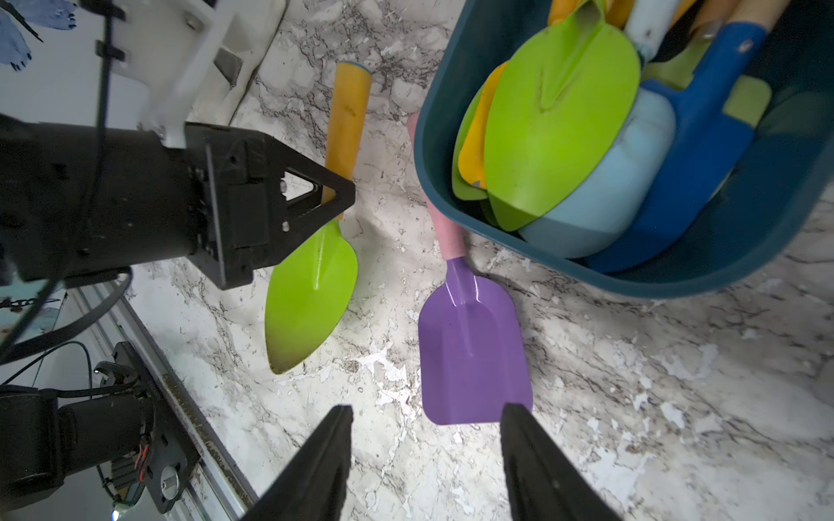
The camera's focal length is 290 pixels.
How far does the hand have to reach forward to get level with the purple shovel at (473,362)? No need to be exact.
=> About 0.08 meters along the axis.
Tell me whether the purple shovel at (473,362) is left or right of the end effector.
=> That's right.
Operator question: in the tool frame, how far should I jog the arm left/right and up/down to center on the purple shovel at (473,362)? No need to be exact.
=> The gripper should go 0.04 meters right and 0.06 meters down.
